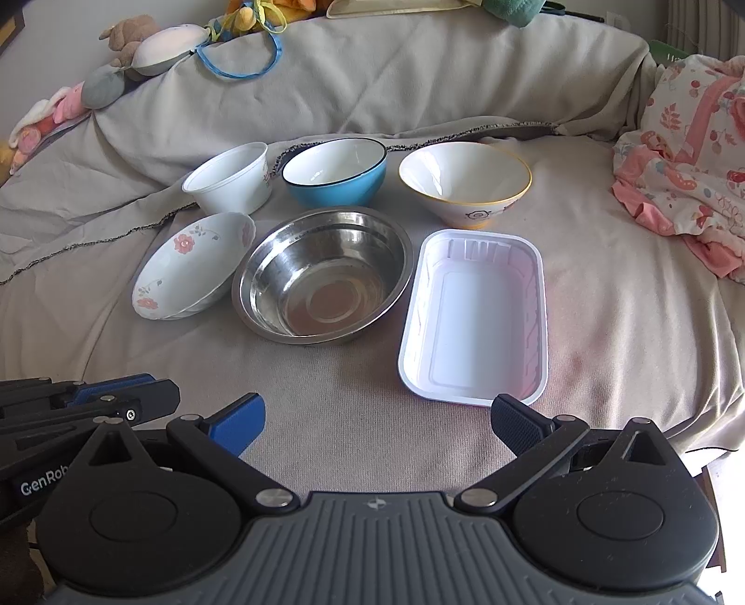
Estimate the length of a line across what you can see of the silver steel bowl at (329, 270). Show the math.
Real span ≈ 16.7 cm
Opposite edges: (252, 329), (394, 223)
Apparent span = √((394 - 252)² + (329 - 223)²) = 177 px
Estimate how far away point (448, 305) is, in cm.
33.2
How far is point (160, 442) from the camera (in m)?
0.074
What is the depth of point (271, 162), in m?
0.602
